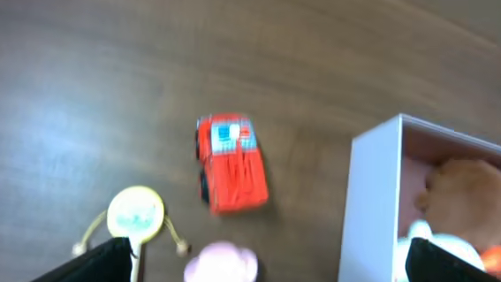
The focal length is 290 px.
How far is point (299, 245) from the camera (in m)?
0.317
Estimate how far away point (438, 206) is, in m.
0.330
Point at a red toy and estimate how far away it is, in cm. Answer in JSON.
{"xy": [228, 152], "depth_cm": 25.1}
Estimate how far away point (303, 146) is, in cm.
34.9
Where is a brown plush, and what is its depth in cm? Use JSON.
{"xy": [466, 202], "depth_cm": 30.8}
